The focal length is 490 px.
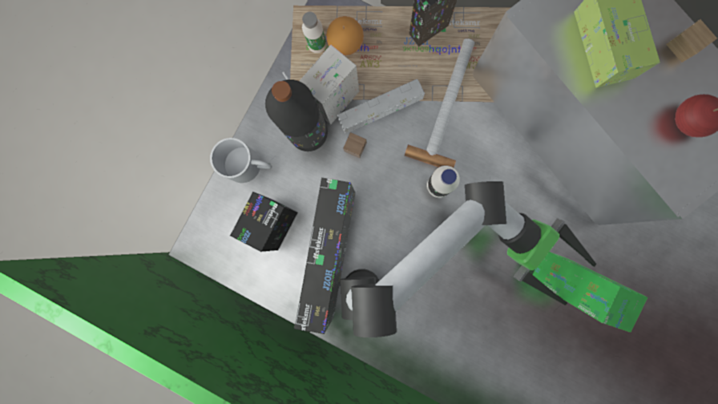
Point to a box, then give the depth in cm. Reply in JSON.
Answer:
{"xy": [263, 224], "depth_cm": 92.5}

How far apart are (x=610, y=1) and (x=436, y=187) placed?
42.6cm

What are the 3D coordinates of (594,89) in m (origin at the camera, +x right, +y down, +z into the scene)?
(0.380, -0.181, 0.790)

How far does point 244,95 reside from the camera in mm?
1865

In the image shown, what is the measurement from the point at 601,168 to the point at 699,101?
0.187 meters

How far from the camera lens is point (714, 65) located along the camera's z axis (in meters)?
0.786

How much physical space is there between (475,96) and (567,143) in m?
0.251

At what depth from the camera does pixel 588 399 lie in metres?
1.034

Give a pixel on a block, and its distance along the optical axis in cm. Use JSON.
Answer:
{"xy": [691, 41], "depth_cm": 75.2}

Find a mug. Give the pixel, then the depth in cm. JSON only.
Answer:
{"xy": [235, 160], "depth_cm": 110.0}

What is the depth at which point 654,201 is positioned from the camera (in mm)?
798

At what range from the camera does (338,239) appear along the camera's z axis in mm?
893

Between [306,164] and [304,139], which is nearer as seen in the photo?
[304,139]

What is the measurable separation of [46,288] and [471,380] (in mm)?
812

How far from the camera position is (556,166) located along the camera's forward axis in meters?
1.035

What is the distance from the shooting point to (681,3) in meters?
1.125

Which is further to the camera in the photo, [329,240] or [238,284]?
[238,284]

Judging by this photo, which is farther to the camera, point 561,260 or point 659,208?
point 561,260

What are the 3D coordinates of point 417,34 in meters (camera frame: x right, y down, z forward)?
(0.127, -0.361, 1.058)

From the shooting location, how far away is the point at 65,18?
6.294ft

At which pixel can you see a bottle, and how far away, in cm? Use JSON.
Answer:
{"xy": [443, 181], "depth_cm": 93.5}
